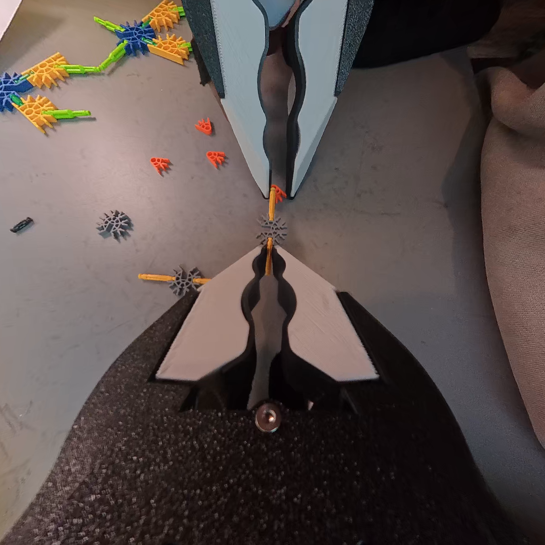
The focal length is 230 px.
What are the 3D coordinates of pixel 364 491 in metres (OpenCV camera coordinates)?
(0.017, 0.040, 0.042)

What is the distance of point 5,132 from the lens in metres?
0.19

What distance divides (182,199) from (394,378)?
0.18 metres

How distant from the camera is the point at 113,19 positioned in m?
0.23

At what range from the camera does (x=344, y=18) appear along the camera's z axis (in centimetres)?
11.5

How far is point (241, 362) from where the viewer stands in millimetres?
69

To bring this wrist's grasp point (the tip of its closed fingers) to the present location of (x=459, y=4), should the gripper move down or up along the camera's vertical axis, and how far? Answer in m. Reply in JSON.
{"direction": "up", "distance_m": 0.225}

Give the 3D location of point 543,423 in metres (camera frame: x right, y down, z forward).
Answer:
(0.137, 0.076, 0.115)

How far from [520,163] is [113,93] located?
1.039 feet

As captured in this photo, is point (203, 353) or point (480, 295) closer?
point (203, 353)

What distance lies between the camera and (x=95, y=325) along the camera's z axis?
152 mm

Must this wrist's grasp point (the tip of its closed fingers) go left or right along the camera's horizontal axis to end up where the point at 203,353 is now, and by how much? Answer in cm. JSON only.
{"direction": "left", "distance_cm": 2.1}

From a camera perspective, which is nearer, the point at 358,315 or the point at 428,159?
the point at 358,315

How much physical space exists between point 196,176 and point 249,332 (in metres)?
0.15

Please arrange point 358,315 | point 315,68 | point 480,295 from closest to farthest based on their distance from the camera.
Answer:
point 358,315, point 315,68, point 480,295

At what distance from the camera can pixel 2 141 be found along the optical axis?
0.19 meters

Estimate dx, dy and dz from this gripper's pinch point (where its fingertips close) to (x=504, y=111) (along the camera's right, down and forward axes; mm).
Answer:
(163, -99, 8)

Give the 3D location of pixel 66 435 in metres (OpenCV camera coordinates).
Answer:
(-0.121, 0.096, 0.134)

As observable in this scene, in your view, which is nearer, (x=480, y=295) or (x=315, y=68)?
(x=315, y=68)

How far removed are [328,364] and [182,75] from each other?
272mm

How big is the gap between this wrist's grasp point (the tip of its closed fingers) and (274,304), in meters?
0.04

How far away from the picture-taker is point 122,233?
0.17 metres

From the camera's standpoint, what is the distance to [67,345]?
149 millimetres

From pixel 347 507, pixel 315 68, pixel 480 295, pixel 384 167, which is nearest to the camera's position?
pixel 347 507

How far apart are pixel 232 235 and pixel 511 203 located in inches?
6.96

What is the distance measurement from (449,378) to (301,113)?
187 millimetres

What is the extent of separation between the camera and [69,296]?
157 mm
